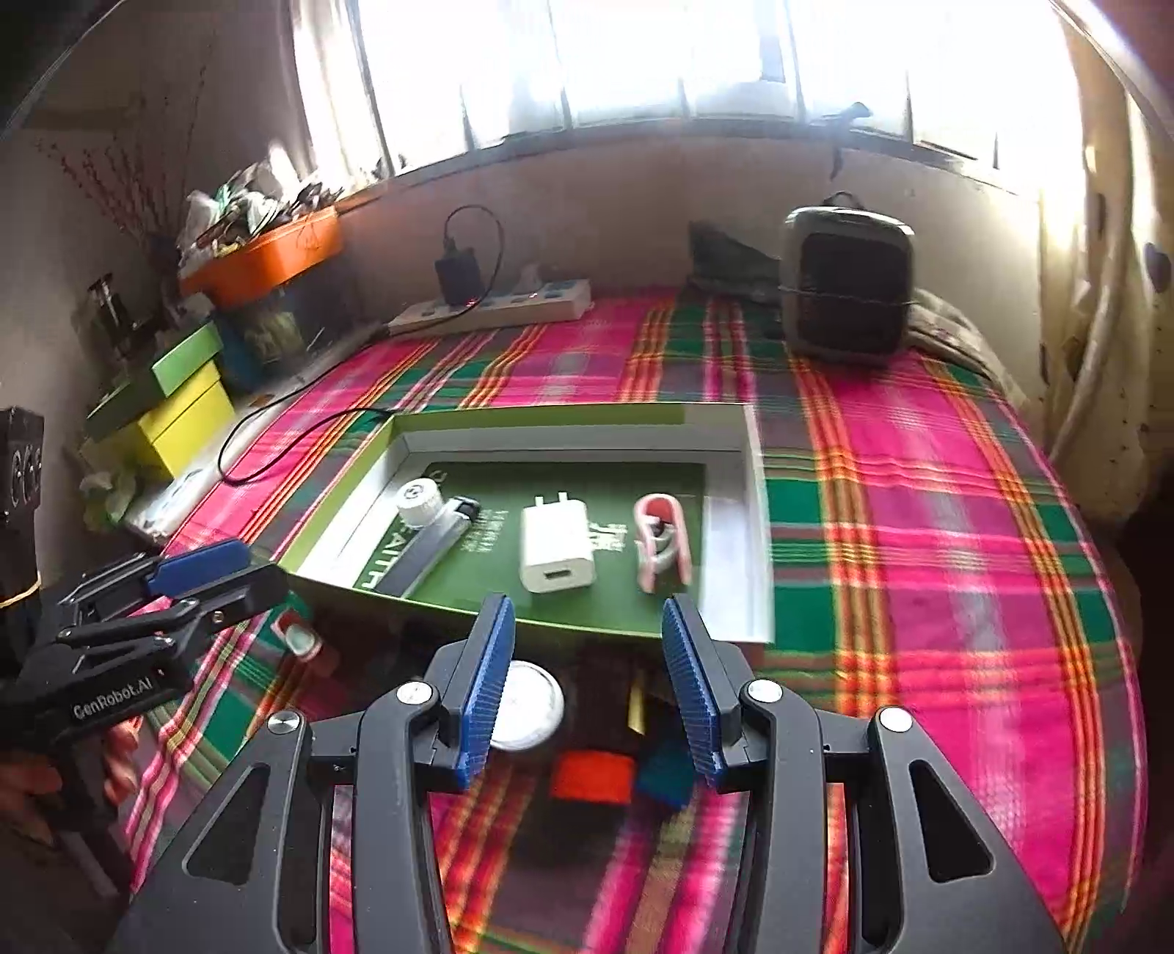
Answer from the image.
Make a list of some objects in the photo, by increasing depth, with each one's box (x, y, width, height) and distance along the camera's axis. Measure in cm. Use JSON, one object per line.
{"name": "white round lid", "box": [491, 660, 73, 91], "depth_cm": 14.2}
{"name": "white charger adapter", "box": [519, 492, 76, 102], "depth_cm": 20.3}
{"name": "white bottle cap", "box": [394, 478, 50, 51], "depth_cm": 25.0}
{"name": "green cardboard box", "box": [280, 404, 493, 241], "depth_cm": 26.4}
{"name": "black portable speaker", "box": [781, 206, 133, 159], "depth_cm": 28.3}
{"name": "orange plastic basket", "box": [180, 207, 163, 103], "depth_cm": 43.4}
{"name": "white power strip", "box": [387, 280, 205, 58], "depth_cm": 46.0}

